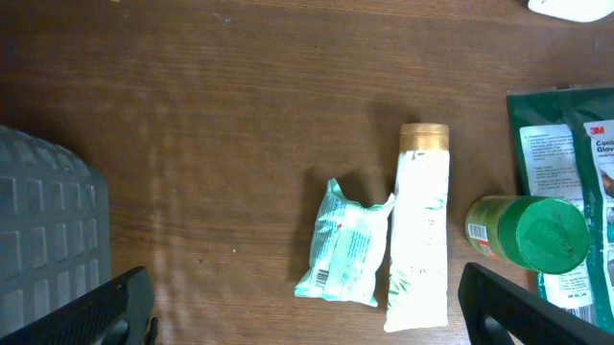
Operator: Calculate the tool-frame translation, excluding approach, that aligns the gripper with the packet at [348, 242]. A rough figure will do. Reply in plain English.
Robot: In the tool frame, pointing the fingers straight at the packet at [348, 242] calls for a shift of 0.04 m to the right and 0.13 m down.
